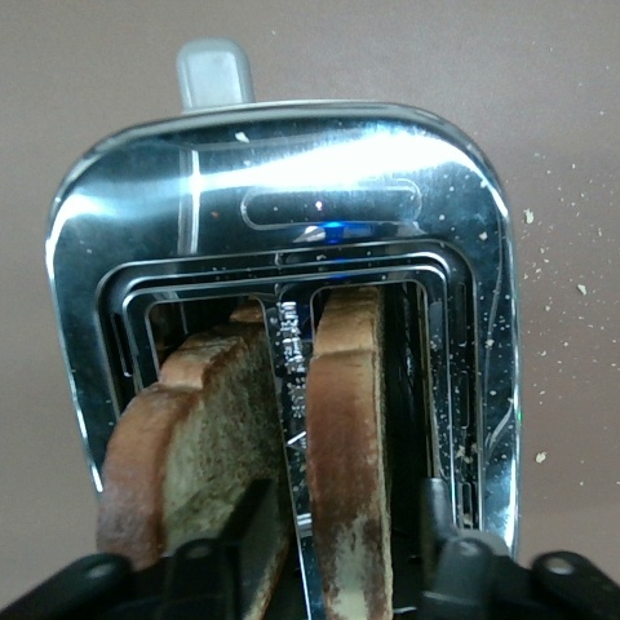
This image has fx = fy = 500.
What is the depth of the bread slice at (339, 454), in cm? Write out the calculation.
True size ≈ 1.9 cm
Edges: (308, 456), (384, 453)
Size in pixels = √((384 − 308)² + (456 − 453)²) = 76 px
Distance from the camera = focal length × true size / size in pixels = 500 × 1.9 / 76 = 12.5 cm
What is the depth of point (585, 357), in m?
0.366
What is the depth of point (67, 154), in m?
0.305
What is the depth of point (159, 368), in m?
0.159
